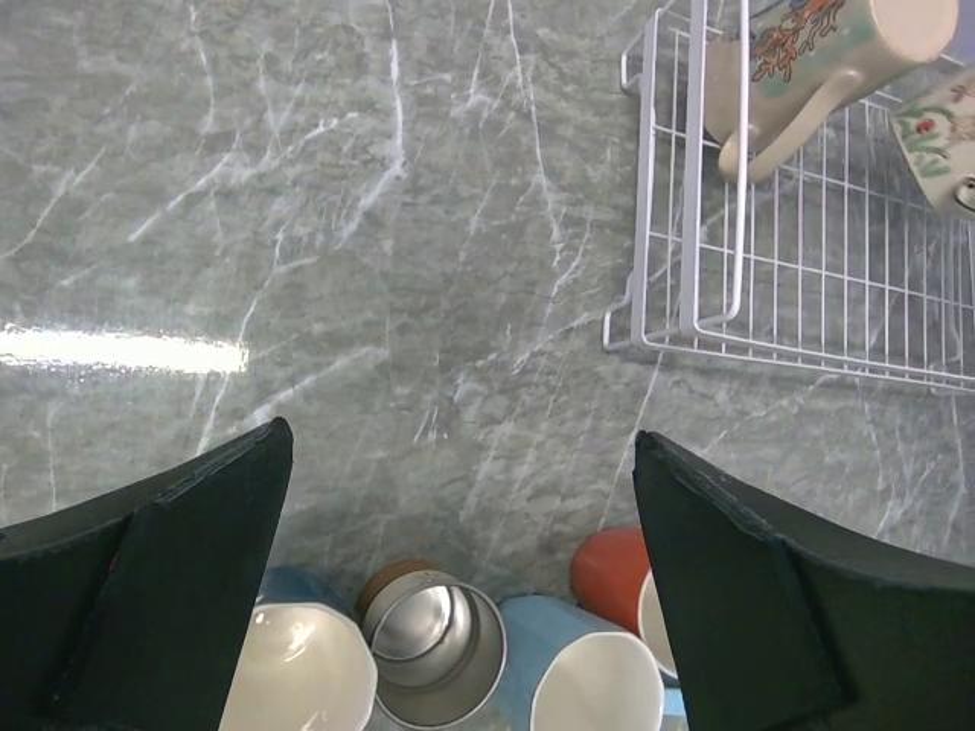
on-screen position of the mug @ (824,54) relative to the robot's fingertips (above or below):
Above.
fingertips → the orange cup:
10.1in.
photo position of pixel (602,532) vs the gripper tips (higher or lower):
Lower.
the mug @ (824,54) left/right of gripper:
Right.
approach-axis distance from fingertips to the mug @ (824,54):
11.7in.
